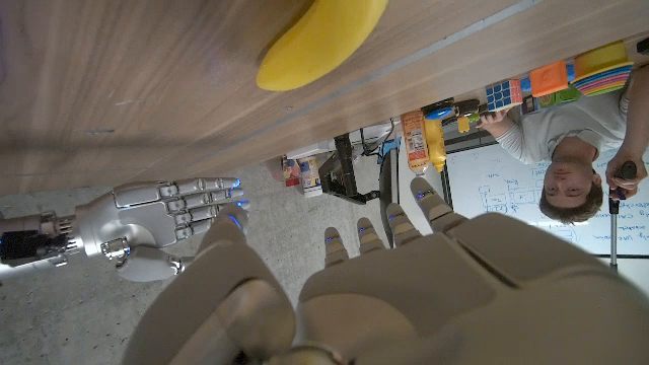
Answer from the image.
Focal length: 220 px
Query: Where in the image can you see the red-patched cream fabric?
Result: I can't spot any red-patched cream fabric.
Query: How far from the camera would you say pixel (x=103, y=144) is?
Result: 32.3 cm
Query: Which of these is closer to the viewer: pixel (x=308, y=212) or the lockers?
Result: I can't spot any lockers.
